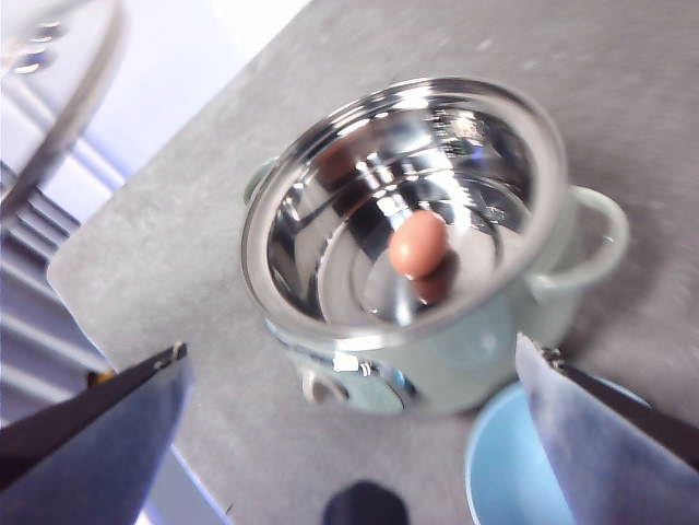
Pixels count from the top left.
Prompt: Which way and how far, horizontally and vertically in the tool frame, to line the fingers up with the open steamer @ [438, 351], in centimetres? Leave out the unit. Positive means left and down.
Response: [-4.7, 8.0]

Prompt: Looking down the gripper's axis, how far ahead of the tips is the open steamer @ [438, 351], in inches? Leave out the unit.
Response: 5.2

